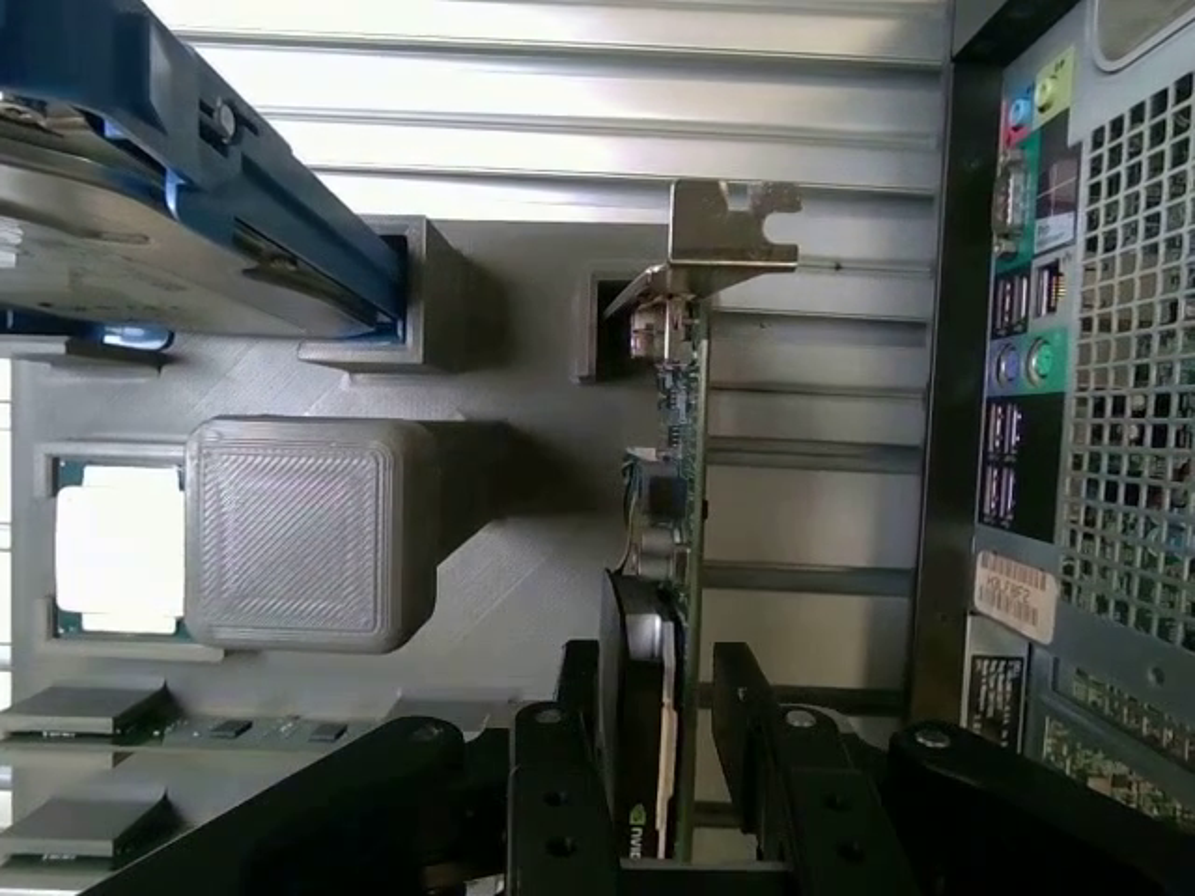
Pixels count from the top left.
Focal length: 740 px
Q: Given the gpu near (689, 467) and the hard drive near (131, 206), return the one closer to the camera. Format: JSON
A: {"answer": "hard drive"}
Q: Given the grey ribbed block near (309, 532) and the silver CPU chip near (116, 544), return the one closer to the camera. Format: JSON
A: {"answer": "grey ribbed block"}
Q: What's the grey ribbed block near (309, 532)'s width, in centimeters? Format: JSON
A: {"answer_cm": 3.0}
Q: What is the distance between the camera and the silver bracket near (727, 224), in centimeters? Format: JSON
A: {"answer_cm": 10.3}
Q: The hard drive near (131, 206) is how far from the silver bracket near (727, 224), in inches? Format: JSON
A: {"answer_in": 3.2}
